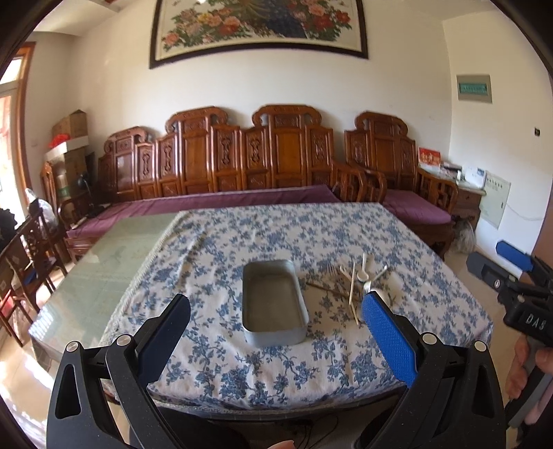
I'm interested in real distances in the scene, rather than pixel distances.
How far is it from pixel (290,376) over to pixel (121,240)? Tell me briefly.
Approximately 0.82 m.
Tell me the distance between pixel (195,169) and pixel (247,144). Tell me briefly.
Roughly 0.44 m in a straight line.
Give me the range from the camera to pixel (290,376). Tell me briefly.
Close to 0.31 m.
